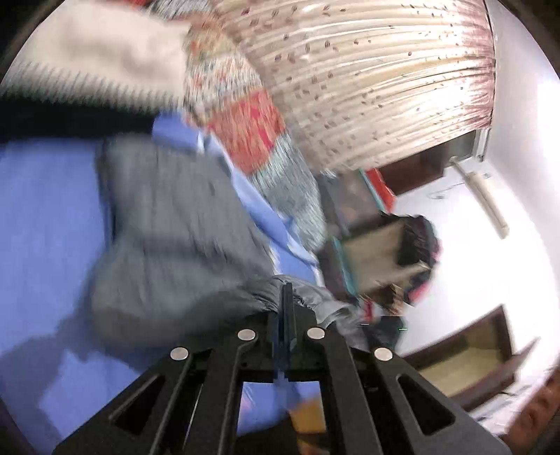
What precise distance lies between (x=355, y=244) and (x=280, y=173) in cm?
75.3

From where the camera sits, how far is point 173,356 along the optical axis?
6.3 cm

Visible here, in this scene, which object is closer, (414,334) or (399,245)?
(399,245)

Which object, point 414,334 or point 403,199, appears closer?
point 414,334

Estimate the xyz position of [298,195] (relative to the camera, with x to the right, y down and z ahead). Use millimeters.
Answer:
(73, -171, 881)

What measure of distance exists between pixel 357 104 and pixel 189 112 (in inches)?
50.80

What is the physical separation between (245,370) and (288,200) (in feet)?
2.663

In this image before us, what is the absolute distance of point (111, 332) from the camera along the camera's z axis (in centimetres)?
14.8

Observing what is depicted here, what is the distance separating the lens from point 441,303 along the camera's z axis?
65.78 inches

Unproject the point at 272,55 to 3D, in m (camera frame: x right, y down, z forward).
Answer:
(-0.046, -1.049, 0.916)

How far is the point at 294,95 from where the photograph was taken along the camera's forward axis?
1.172 metres

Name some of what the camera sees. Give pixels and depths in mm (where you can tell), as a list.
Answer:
- large grey garment [175, 238]
- pleated curtain [368, 70]: 1025 mm
- blue bedsheet [46, 196]

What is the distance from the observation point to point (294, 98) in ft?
3.917

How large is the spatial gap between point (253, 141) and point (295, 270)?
0.506 meters

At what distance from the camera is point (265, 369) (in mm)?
65

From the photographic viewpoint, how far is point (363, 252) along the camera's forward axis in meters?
1.229

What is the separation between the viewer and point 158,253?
9.37 inches

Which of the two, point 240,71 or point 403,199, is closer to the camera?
point 240,71
